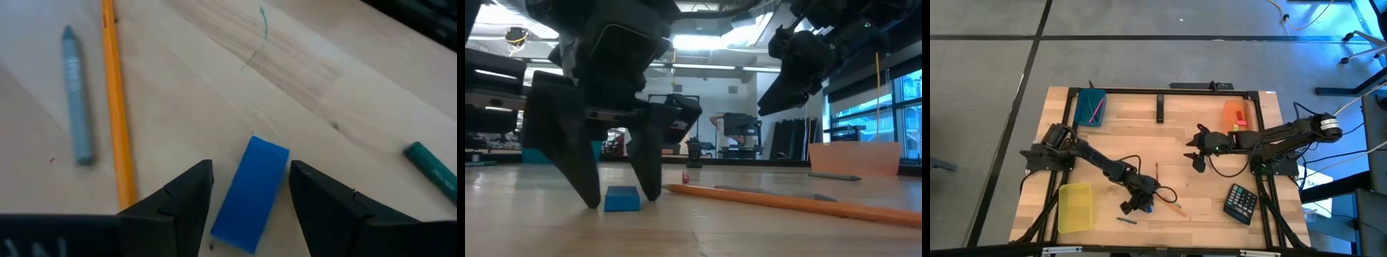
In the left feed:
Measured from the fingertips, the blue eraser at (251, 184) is 1.4 centimetres away.
